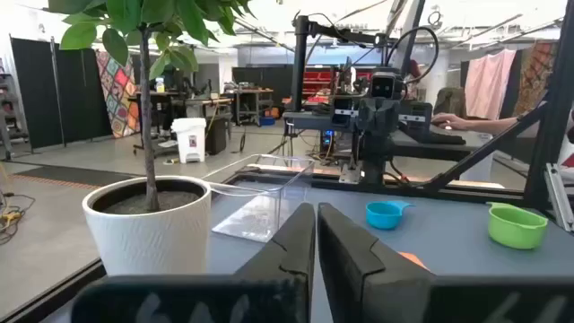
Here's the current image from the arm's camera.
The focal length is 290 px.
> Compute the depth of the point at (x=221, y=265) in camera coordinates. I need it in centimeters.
Around 43.6 centimeters.
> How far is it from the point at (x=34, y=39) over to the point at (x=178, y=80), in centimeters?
Around 207.2 centimeters.
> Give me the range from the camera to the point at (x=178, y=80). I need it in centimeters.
Around 440.8 centimeters.
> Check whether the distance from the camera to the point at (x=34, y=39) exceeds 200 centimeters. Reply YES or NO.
YES.
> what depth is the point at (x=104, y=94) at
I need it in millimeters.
Around 5219 millimeters.
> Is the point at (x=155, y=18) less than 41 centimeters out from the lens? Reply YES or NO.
YES.
